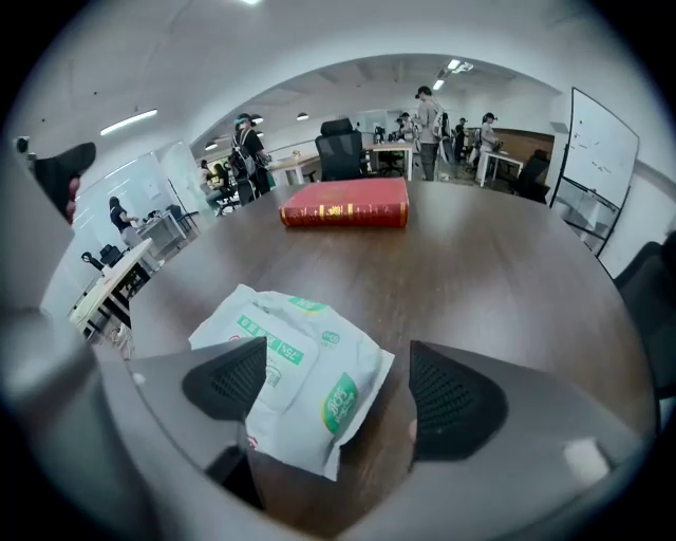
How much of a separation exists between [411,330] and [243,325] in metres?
0.173

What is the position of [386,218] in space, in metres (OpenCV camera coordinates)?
(0.091, -0.088, 0.290)

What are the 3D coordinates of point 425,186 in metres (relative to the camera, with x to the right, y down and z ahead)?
(0.291, -0.262, 0.464)

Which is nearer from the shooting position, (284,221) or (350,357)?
(350,357)

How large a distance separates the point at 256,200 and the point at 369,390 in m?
0.804

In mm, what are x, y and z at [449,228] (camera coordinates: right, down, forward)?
(219, -71, 273)

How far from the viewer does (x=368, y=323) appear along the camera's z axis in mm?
168

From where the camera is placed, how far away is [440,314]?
0.158 metres

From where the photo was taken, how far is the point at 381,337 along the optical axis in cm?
15.4

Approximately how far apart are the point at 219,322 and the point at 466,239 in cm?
39.4

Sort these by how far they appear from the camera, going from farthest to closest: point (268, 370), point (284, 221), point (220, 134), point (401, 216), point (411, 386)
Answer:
point (220, 134) → point (284, 221) → point (401, 216) → point (268, 370) → point (411, 386)

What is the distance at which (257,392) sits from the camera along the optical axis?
0.219 feet

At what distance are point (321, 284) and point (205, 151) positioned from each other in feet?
21.084

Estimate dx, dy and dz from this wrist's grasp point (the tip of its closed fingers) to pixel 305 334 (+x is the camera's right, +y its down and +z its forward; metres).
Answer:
(-0.021, 0.007, 0.023)

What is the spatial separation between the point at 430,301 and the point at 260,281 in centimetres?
25.0

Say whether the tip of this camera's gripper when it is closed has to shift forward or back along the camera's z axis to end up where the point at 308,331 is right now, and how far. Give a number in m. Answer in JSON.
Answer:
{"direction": "forward", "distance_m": 0.025}

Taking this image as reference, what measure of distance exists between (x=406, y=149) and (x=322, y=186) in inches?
106.20

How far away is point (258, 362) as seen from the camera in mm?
72

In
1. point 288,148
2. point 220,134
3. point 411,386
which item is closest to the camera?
point 411,386

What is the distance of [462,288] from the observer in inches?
6.89

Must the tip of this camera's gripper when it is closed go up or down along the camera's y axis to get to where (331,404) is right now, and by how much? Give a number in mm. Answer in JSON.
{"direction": "down", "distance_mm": 41}

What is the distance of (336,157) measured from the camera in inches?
64.75

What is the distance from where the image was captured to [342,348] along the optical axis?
11.6cm

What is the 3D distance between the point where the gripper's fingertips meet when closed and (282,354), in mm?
45

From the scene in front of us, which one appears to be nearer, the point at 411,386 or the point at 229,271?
the point at 411,386

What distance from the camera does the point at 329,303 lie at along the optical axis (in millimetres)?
197

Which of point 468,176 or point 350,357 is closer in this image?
point 350,357
